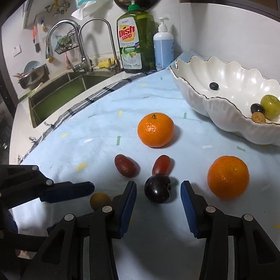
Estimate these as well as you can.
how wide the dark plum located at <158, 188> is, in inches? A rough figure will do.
Probably around 1 in.
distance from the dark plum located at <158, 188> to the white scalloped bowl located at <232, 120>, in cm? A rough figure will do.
About 11 cm apart.
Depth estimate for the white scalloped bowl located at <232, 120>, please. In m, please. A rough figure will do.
Estimated at 0.13 m.
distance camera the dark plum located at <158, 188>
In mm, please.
Roughly 115 mm.
